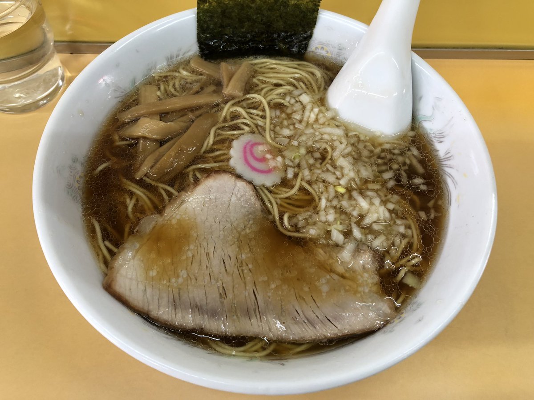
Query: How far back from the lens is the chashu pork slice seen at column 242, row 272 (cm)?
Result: 19.3
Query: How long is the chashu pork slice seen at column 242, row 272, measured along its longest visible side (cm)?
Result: 12.6
